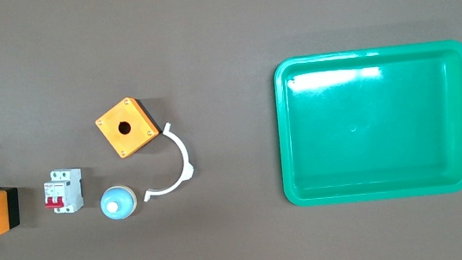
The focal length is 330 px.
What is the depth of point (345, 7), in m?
0.580
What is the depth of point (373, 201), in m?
0.621
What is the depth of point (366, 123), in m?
0.603
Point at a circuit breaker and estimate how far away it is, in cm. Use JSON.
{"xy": [63, 190], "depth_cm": 57.6}
